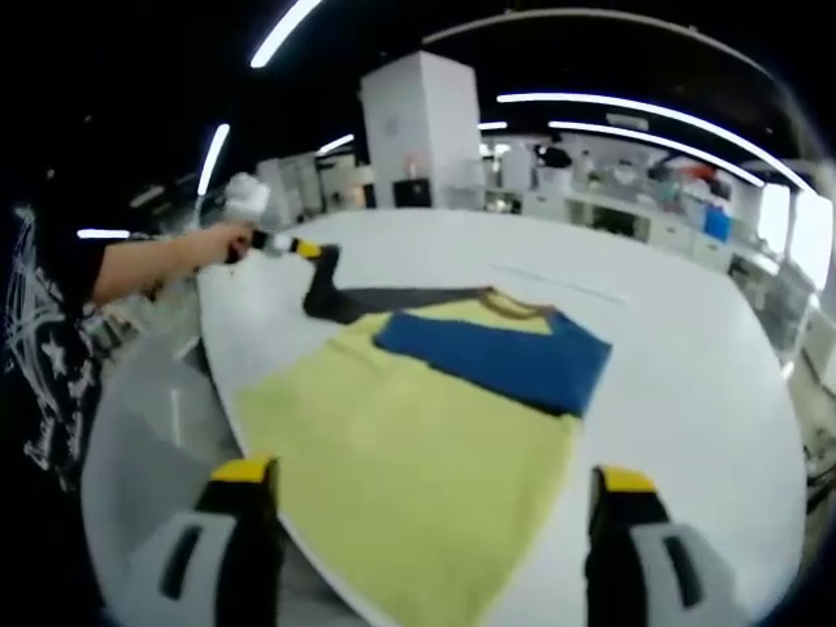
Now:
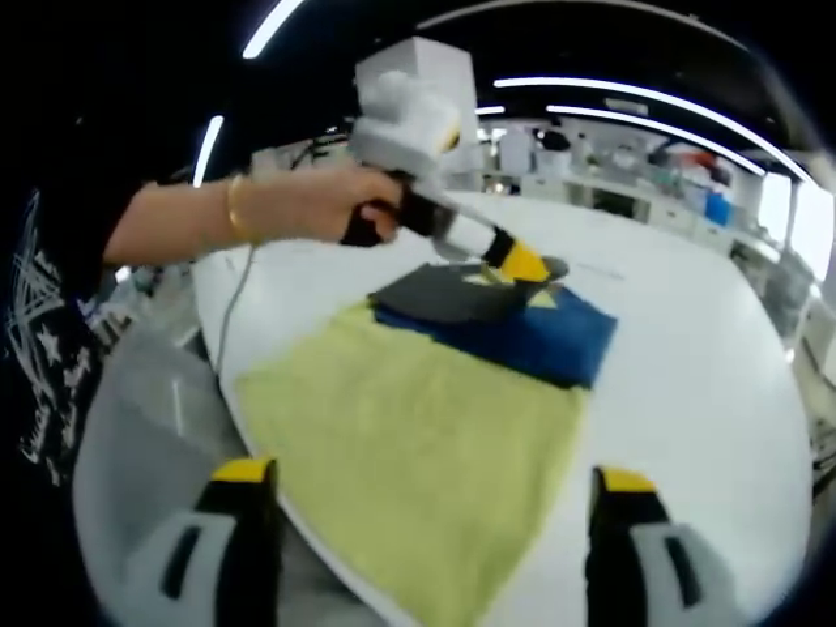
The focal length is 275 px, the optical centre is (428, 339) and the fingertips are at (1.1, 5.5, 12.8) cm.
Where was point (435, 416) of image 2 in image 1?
[429, 438]
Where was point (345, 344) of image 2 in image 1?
[344, 365]
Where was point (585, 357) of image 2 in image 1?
[578, 384]
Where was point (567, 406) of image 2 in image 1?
[558, 434]
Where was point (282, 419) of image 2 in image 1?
[281, 435]
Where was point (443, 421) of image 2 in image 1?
[437, 443]
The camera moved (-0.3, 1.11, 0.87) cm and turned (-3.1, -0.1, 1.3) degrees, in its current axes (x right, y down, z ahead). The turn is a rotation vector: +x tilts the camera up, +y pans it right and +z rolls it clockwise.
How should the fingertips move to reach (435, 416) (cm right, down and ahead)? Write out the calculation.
Match in image 1: (429, 438)
Lens distortion: small
With the camera's turn undone = (429, 438) rotated by (3.1, 0.1, -1.3) degrees = (431, 421)
Disparity in y = 421 - 416 = 5 px, too small to triangulate
Estimated depth ≈ 24.0 cm
Right of the camera ≈ 0.7 cm
Down from the camera ≈ 6.9 cm
From the fingertips = (right, down, depth) - fingertips = (0.7, 6.9, 24.0) - (1.1, 5.5, 12.8) = (-0.4, 1.4, 11.2) cm
Would the fingertips close on that exact spot? no
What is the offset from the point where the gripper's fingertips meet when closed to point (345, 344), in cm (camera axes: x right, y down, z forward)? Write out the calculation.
Match in image 1: (344, 365)
Lens distortion: small
With the camera's turn undone = (344, 365) rotated by (3.1, 0.1, -1.3) degrees = (345, 352)
Disparity in y = 352 - 344 = 8 px, too small to triangulate
Estimated depth ≈ 33.9 cm
Right of the camera ≈ -10.5 cm
Down from the camera ≈ 0.6 cm
From the fingertips = (right, down, depth) - fingertips = (-10.5, 0.6, 33.9) - (1.1, 5.5, 12.8) = (-11.6, -4.9, 21.1) cm
Would the fingertips close on that exact spot? no
